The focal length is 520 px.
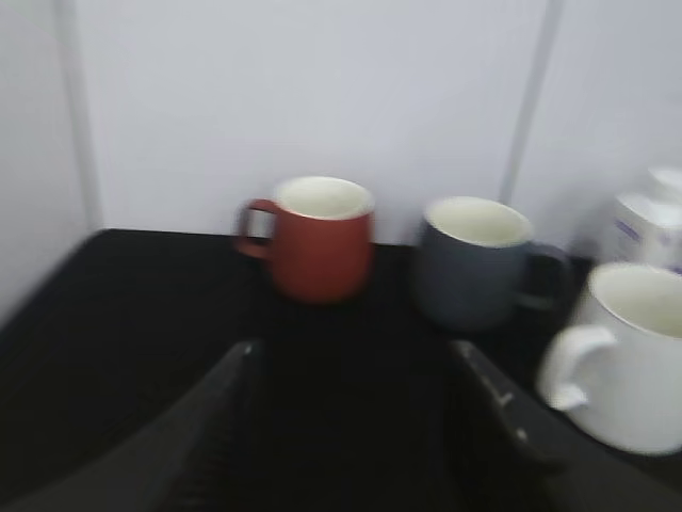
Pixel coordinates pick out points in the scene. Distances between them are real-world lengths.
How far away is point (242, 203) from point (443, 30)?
235 mm

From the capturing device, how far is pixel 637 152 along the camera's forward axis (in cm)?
48.4

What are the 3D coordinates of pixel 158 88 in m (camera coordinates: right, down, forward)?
(-0.158, -0.129, 0.454)

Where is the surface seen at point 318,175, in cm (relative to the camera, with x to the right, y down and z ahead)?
(-2.2, -5.9, 48.8)

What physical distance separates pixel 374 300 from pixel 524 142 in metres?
0.203

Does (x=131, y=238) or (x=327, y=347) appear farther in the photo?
(x=131, y=238)

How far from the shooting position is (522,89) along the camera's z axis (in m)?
0.455

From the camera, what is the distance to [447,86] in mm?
453

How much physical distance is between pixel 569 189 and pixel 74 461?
450 millimetres

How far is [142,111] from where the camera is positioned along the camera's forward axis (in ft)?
1.520

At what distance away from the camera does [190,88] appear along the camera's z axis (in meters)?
0.454

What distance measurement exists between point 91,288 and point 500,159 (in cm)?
36.8

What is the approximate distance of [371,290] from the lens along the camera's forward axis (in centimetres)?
43.1

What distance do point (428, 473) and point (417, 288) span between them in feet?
0.459

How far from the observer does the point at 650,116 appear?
469 mm

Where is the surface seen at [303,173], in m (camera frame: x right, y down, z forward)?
(-0.036, -0.061, 0.488)

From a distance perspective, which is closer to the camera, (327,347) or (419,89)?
(327,347)

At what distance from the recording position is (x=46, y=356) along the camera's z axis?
34.9 centimetres

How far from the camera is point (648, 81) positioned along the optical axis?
455mm

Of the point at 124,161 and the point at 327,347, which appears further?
the point at 124,161

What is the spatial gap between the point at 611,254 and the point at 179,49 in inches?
15.26
